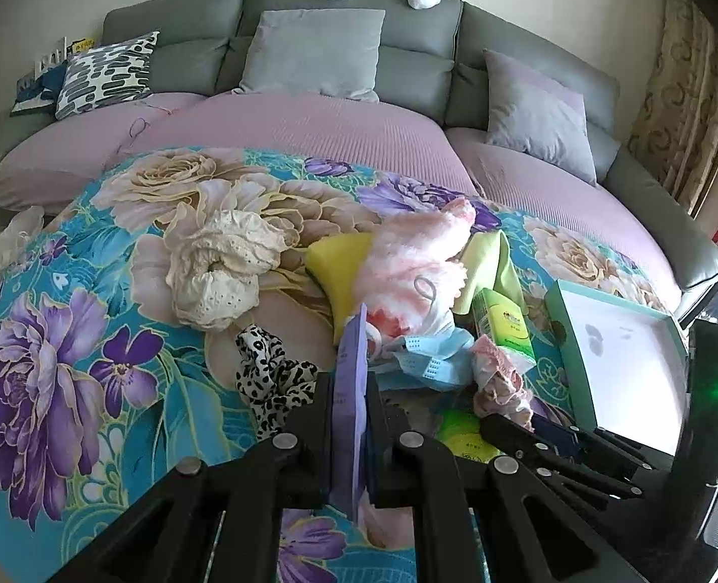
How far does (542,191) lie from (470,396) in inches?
22.40

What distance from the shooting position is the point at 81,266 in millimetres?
215

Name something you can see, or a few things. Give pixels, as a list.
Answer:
- floral blanket [67,359]

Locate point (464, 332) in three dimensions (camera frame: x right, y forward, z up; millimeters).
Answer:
(73, 203, -28)

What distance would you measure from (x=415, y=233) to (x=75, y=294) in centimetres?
30.6

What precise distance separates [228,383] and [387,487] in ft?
0.523

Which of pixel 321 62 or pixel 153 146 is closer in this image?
pixel 153 146

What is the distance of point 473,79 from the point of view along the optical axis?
2.655ft

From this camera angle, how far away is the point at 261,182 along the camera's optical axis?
1.152 ft

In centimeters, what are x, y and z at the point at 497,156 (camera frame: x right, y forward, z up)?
(34.6, 66.1, 33.6)

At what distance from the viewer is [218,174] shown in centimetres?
35.3

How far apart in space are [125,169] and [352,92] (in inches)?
24.10

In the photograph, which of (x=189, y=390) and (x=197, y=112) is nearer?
(x=189, y=390)

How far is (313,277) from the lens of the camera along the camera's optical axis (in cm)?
26.4

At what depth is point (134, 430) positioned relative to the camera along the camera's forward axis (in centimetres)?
14.6

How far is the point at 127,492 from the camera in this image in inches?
4.60

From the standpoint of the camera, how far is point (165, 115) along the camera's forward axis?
58.0 cm

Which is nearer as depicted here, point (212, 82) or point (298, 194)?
point (298, 194)
